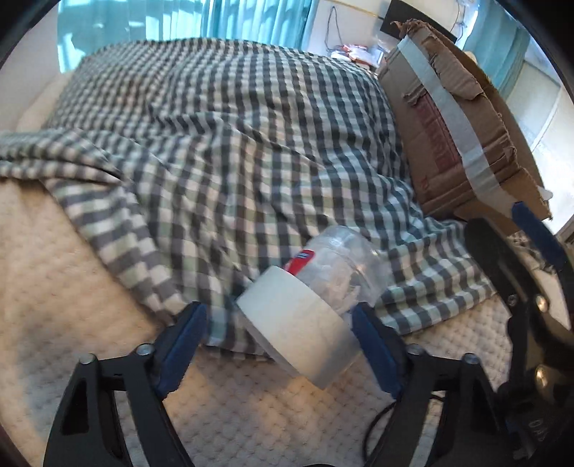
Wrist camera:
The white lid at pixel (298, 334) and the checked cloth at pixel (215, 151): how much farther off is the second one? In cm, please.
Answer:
about 9.4 centimetres
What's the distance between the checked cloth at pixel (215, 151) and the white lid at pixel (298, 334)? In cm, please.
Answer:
about 17.4 centimetres
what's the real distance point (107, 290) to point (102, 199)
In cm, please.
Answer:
about 5.8 centimetres
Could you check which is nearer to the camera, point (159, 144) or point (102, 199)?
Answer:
point (102, 199)
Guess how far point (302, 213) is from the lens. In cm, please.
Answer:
about 18.5 centimetres
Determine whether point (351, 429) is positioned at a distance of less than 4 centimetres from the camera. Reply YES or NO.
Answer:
NO
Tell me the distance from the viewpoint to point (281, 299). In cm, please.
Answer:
about 10.4 centimetres
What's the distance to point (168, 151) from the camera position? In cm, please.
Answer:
about 18.5 centimetres
